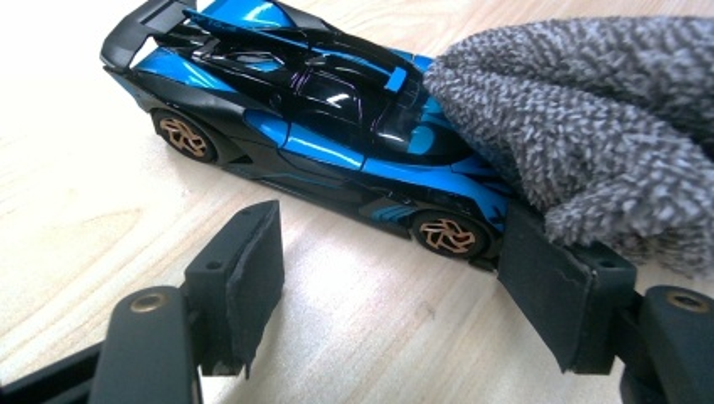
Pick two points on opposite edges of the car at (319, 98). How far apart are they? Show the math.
Physical size ≈ 5.2 cm
Opposite edges: (285, 189), (345, 33)
Size in pixels = √((345 − 285)² + (189 − 33)²) = 167 px
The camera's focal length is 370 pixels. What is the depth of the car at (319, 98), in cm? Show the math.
Depth = focal length × physical size ÷ size in pixels = 370 × 5.2 ÷ 167 = 11.5 cm
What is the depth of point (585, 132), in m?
0.067
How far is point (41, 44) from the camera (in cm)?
15.3
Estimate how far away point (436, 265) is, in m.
0.119
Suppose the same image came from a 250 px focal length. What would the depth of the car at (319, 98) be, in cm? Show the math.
Depth = focal length × physical size ÷ size in pixels = 250 × 5.2 ÷ 167 = 7.8 cm
